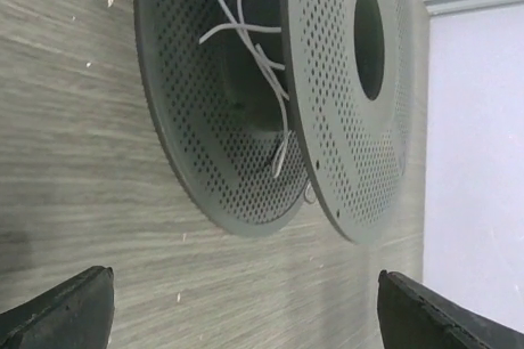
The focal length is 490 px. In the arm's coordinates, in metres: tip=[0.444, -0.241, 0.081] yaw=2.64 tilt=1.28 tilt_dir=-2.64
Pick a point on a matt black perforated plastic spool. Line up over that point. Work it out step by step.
Matt black perforated plastic spool: at (218, 151)
Where the gripper would land: (99, 274)
Gap right in the picture ≈ 0.072 m
Gap up in the picture ≈ 0.058 m
Picture right, in the arm's axes = (cos(yaw), sin(yaw)) = (cos(2.64), sin(2.64)) = (-0.877, 0.481)
Picture up, in the arm's axes = (-sin(yaw), cos(yaw)) = (-0.481, -0.877)
Move = gap right * picture right + gap up * picture up = 0.072 * (-0.877, 0.481) + 0.058 * (-0.481, -0.877) = (-0.091, -0.016) m
New position = tip + move = (0.444, -0.241) + (-0.091, -0.016) = (0.353, -0.257) m
Distance to move = sqrt((-0.091)^2 + (-0.016)^2) = 0.092 m
Lined up before the move (within 0.02 m)? 0.092 >= 0.02, so no
